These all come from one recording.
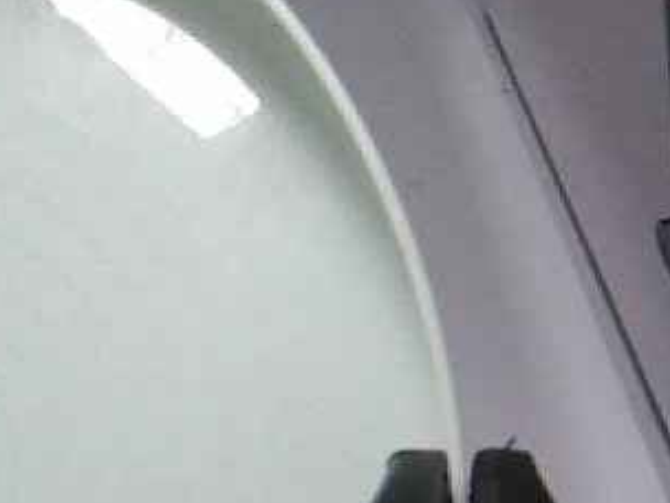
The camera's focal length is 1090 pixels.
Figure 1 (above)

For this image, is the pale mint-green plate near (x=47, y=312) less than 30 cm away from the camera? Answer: Yes
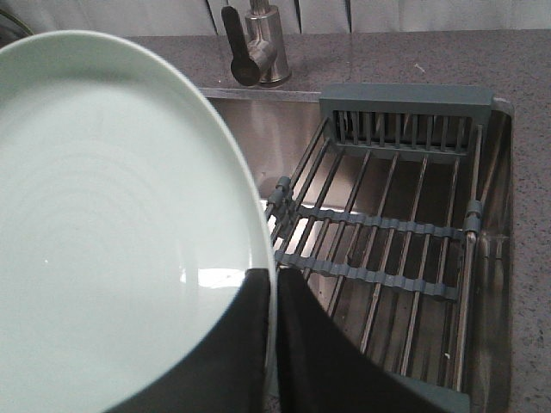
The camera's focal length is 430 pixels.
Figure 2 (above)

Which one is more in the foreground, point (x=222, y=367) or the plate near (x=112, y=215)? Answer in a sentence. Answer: Checking point (x=222, y=367) against the plate near (x=112, y=215), the one with less depth is point (x=222, y=367).
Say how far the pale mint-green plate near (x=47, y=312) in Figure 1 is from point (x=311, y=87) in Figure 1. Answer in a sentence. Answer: The Euclidean distance from the pale mint-green plate near (x=47, y=312) in Figure 1 to point (x=311, y=87) in Figure 1 measures 5.2 cm.
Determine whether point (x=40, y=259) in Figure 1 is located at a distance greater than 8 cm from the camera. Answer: Yes
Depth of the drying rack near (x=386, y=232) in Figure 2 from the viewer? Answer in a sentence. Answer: The camera sees the drying rack near (x=386, y=232) in Figure 2 at a depth of 45.0 cm.
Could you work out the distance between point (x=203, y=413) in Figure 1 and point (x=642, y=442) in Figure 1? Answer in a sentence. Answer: Measured in 3D, the distance from point (x=203, y=413) in Figure 1 to point (x=642, y=442) in Figure 1 is 121.0 cm.
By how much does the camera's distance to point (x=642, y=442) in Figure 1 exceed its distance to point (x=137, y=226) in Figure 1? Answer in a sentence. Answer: The distance from the camera to point (x=642, y=442) in Figure 1 exceeds that to point (x=137, y=226) in Figure 1 by 112.0 cm.
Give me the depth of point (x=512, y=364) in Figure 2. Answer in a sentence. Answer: The picture puts point (x=512, y=364) in Figure 2 at a depth of 25.5 cm.
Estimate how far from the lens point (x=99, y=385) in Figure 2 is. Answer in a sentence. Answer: Point (x=99, y=385) in Figure 2 lies at roughly 14.1 cm from the camera.
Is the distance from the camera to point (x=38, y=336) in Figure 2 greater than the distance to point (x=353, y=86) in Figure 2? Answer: No
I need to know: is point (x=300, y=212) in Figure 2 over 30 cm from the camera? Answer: Yes
